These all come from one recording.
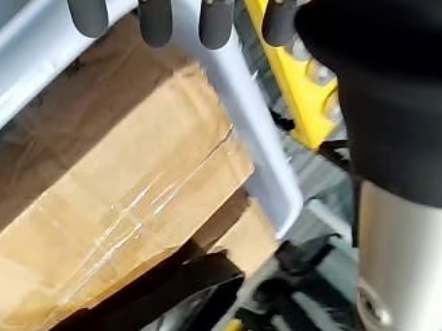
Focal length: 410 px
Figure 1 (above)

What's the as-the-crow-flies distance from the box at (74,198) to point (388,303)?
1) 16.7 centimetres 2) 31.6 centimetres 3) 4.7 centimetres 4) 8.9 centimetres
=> 1
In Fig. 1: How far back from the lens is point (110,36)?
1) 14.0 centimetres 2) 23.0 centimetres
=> 2
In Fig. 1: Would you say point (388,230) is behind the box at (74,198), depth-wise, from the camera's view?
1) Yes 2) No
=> 2
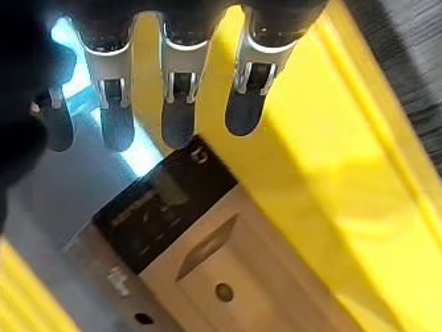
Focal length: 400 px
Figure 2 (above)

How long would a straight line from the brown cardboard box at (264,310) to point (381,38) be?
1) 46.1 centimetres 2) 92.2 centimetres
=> 1
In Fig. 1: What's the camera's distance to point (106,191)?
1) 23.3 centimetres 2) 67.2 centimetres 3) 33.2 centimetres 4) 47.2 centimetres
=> 1
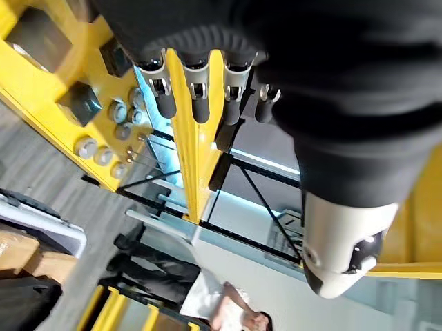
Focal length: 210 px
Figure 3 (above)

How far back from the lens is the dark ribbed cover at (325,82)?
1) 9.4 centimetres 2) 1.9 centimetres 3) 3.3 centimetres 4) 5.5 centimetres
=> 4
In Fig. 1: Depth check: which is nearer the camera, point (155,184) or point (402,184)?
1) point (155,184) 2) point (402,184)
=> 2
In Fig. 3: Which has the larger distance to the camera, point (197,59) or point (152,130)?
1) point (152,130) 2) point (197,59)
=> 1
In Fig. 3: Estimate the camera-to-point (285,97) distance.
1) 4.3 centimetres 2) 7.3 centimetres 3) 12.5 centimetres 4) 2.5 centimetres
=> 2
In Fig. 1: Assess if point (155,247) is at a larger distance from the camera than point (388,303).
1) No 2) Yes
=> 2
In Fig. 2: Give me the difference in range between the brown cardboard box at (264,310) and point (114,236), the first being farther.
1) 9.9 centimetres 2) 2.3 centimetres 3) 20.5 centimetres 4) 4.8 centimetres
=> 1
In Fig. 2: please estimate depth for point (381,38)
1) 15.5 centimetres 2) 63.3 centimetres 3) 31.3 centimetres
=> 2
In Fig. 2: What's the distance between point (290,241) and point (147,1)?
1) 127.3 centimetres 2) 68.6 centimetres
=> 2
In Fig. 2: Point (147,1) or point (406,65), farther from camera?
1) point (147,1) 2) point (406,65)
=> 2
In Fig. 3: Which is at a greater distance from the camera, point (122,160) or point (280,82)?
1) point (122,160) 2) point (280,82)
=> 1
